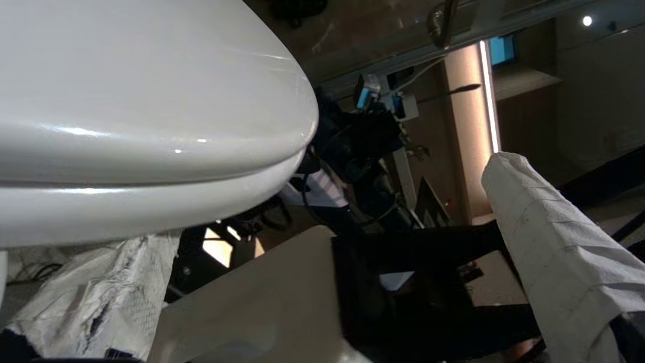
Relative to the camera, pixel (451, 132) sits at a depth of 2.106 m.
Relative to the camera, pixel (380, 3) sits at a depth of 1.317 m.
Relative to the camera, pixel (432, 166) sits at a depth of 2.239 m.
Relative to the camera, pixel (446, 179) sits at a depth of 2.299 m.
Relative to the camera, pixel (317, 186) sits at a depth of 0.584 m.
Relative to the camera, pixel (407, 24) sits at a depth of 1.366 m.
